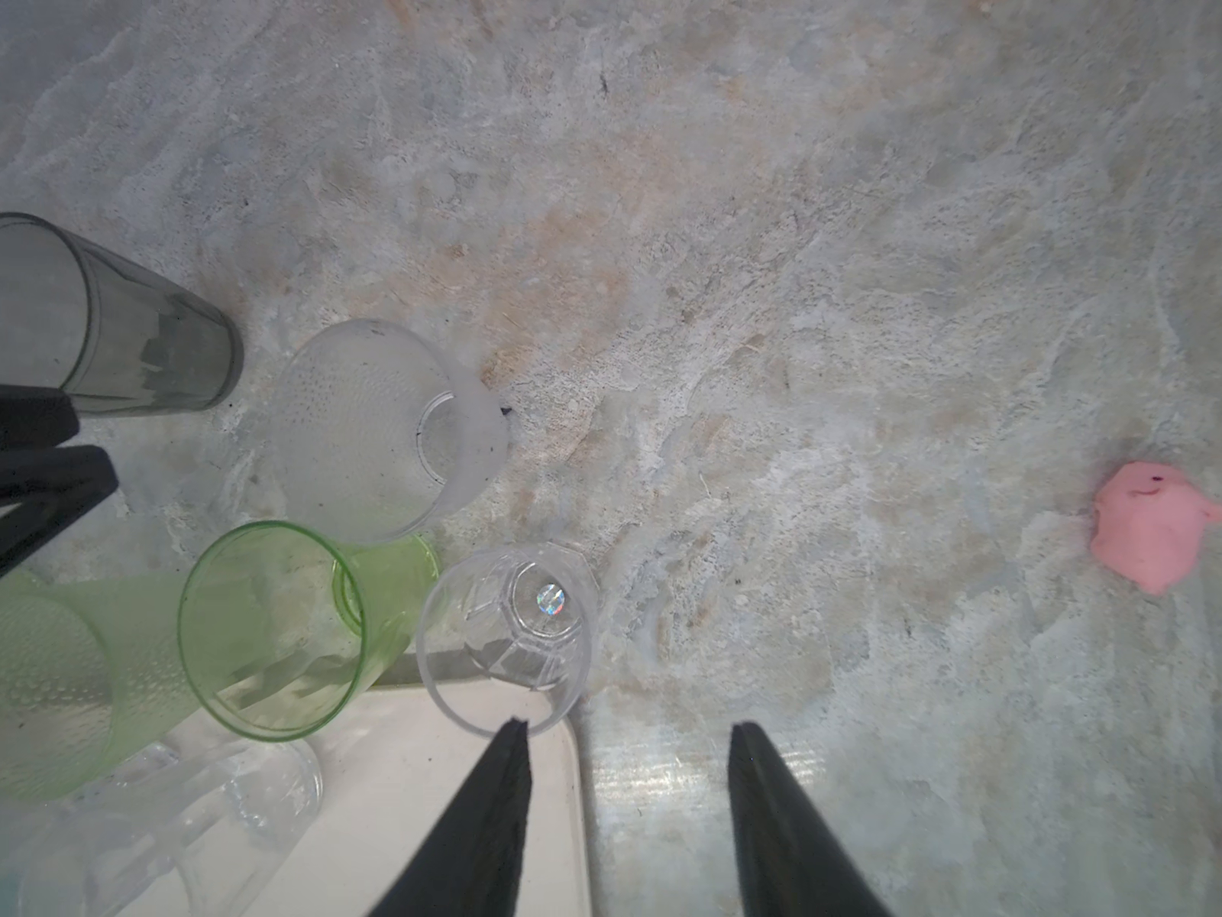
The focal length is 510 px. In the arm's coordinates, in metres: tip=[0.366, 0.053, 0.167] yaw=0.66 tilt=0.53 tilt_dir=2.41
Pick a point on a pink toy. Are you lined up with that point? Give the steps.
Pink toy: at (1155, 513)
Going straight down, the gripper lands at: (659, 586)
Error right in the picture ≈ 0.197 m
Error up in the picture ≈ 0.035 m
Picture right, in the arm's axes = (cos(yaw), sin(yaw)) = (cos(0.66), sin(0.66)) = (0.790, 0.613)
Picture up, in the arm's axes = (-sin(yaw), cos(yaw)) = (-0.613, 0.790)
Move = error right × picture right + error up × picture up = 0.197 × (0.790, 0.613) + 0.035 × (-0.613, 0.790) = (0.134, 0.148) m
Goal = tip + move = (0.366, 0.053) + (0.134, 0.148) = (0.500, 0.201) m
Distance to move = √(0.134² + 0.148²) = 0.200 m
Lined up (within 0.02 m)? 0.200 ≥ 0.02, so no
